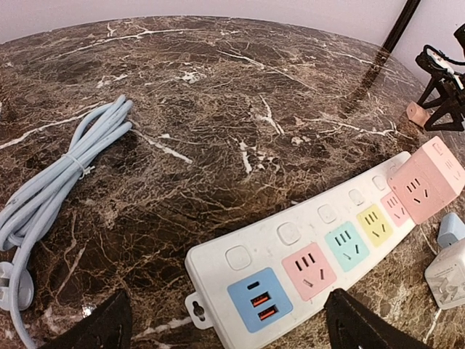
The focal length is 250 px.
If the power strip were knocked directly away from the pink plug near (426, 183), would it slide toward the right or left edge of the picture? Answer: left
Starting from the centre of the picture, which direction leads away from the pink plug, right or left? Answer: left
If you read the image row by row starting at the top edge, which of the power strip or the pink plug comes up first? Answer: the pink plug
